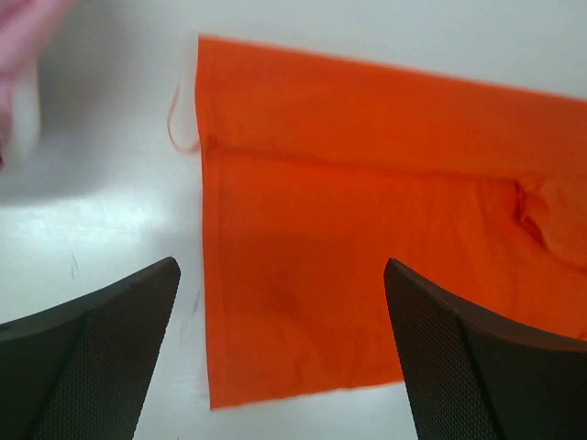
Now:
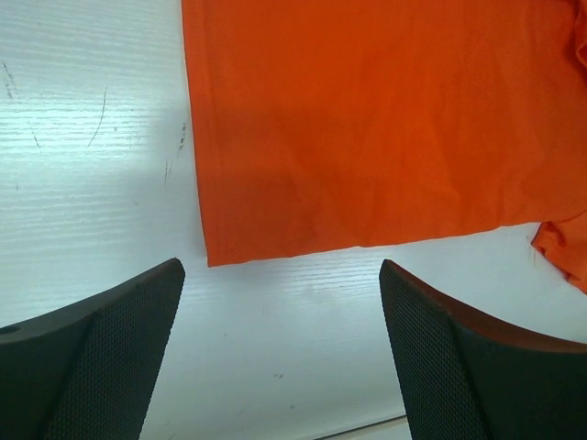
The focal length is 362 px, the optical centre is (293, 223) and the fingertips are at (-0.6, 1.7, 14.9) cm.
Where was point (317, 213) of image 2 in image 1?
[305, 361]
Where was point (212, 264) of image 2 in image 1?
[213, 407]
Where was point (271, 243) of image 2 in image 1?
[264, 388]
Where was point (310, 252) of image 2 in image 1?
[299, 395]
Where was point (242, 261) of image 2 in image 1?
[239, 404]
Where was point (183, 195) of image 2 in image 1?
[194, 347]
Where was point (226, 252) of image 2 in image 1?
[226, 396]
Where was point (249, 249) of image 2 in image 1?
[246, 394]
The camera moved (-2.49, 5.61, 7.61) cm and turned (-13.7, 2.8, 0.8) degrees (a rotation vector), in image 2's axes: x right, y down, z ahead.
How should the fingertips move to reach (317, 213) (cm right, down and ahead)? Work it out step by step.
Same point in image 1: (305, 361)
Lens distortion: small
Without the rotation = (305, 361) rotated by (13.7, -2.8, -0.8) degrees = (288, 268)
Shift in y = 268 − 213 = 55 px
Pixels from centre = 268 − 223 = 45 px
Depth = (focal length × move down − pixels from centre × move ahead) ÷ shift = (362 × 5.61 − 45 × 7.61) ÷ 55 = (2030.82 − 342.45) ÷ 55 = 1688.37 ÷ 55 = 30.7 cm
Right of the camera = (x − centre x) × depth ÷ focal length = (317 − 293) × 30.7 ÷ 362 = 2.0 cm
Down from the camera = (y − centre y) × depth ÷ focal length = (213 − 223) × 30.7 ÷ 362 = -0.8 cm
Offset = (right, down, depth) − fingertips = (2.0, -0.8, 30.7) − (-0.6, 1.7, 14.9) = (2.6, -2.5, 15.8) cm
If I closed now, would that point be between the fingertips? no
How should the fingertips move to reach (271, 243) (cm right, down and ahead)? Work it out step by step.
Same point in image 1: (264, 388)
Lens distortion: small
Without the rotation = (264, 388) rotated by (13.7, -2.8, -0.8) degrees = (250, 293)
Shift in y = 293 − 243 = 50 px
Pixels from centre = 293 − 223 = 70 px
Depth = (focal length × move down − pixels from centre × move ahead) ÷ shift = (362 × 5.61 − 70 × 7.61) ÷ 50 = (2030.82 − 532.7) ÷ 50 = 1498.12 ÷ 50 = 30.0 cm
Right of the camera = (x − centre x) × depth ÷ focal length = (271 − 293) × 30.0 ÷ 362 = -1.8 cm
Down from the camera = (y − centre y) × depth ÷ focal length = (243 − 223) × 30.0 ÷ 362 = 1.7 cm
Offset = (right, down, depth) − fingertips = (-1.8, 1.7, 30.0) − (-0.6, 1.7, 14.9) = (-1.2, 0.0, 15.1) cm
If I closed now, would that point be between the fingertips? no
